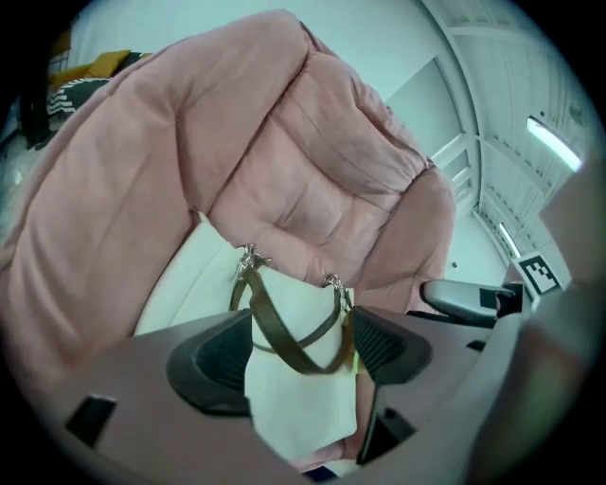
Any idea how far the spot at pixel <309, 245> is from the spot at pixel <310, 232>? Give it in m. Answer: Straight line: 0.03 metres.
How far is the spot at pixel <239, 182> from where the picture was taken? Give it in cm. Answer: I'd estimate 21 centimetres.
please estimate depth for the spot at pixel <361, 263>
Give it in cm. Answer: Estimated at 32 centimetres.
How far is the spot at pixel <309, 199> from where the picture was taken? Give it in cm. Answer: It's 27 centimetres away.
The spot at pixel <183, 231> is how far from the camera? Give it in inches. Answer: Maybe 7 inches.
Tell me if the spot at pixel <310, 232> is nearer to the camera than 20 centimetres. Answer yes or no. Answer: No
